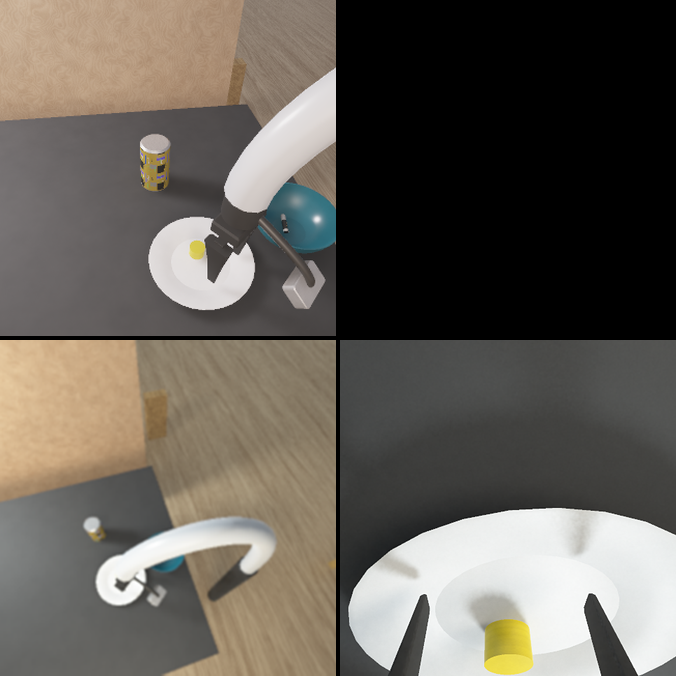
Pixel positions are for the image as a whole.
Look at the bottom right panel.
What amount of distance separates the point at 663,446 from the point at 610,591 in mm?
87

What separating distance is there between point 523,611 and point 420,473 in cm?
10.8

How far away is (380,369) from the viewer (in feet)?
0.277

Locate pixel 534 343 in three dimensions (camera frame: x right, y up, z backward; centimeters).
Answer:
(0.8, 4.9, -8.2)

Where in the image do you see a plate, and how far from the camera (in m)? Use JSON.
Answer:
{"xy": [536, 591], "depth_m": 0.156}

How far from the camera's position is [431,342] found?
0.081 metres

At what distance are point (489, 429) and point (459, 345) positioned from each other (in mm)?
28

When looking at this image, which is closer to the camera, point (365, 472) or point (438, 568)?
point (365, 472)

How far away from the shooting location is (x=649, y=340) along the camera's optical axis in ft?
0.275

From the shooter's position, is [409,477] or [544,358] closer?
[544,358]

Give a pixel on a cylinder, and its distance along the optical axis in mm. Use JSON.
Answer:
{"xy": [508, 647], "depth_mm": 160}

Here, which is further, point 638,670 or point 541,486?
point 638,670

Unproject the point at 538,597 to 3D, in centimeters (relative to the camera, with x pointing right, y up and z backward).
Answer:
(1.8, -5.2, -16.0)

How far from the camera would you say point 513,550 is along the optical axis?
129 mm

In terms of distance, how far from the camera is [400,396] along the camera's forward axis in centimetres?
9.0

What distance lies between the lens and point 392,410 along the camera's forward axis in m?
0.092

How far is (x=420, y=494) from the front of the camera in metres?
0.115

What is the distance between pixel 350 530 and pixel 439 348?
91 millimetres

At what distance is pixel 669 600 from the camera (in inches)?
5.91
